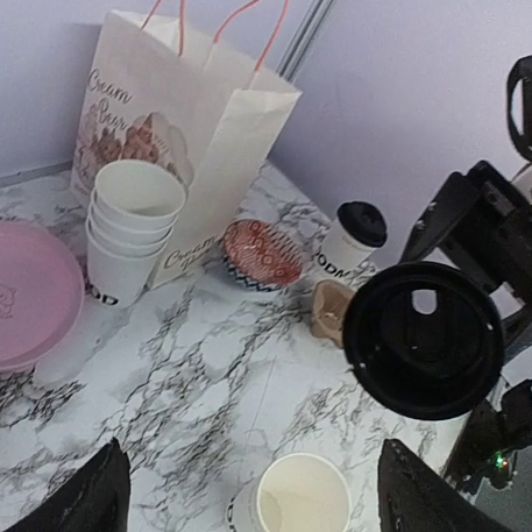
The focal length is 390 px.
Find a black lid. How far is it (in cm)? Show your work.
Location: (362, 218)
Endpoints: (344, 202), (384, 242)
Apparent size = √((384 − 344)² + (242 − 202)²) = 57 px
Physical size ≈ 8.7 cm
Distance from the camera = focal length × physical size ÷ apparent size = 390 × 8.7 ÷ 57 = 59.5 cm
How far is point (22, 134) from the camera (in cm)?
48.7
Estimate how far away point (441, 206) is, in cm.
20.1
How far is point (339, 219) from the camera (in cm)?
57.9
